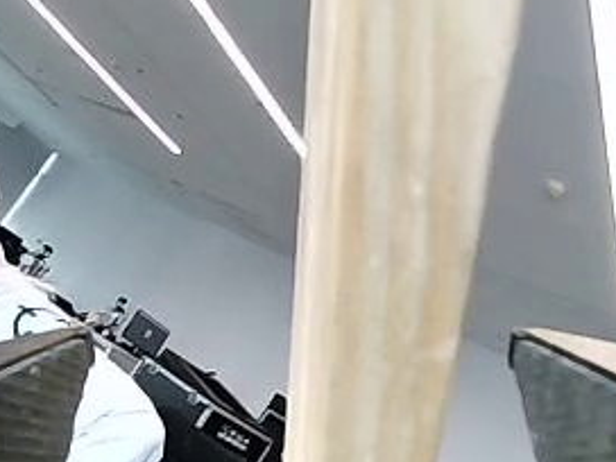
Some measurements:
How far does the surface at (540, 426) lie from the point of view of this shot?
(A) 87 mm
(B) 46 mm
(A)
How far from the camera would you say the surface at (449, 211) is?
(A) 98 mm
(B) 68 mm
(A)
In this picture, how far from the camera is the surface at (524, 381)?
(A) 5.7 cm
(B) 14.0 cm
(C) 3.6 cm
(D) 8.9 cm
(D)
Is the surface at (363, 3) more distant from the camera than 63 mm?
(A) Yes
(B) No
(A)
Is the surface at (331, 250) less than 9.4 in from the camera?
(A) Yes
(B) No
(A)
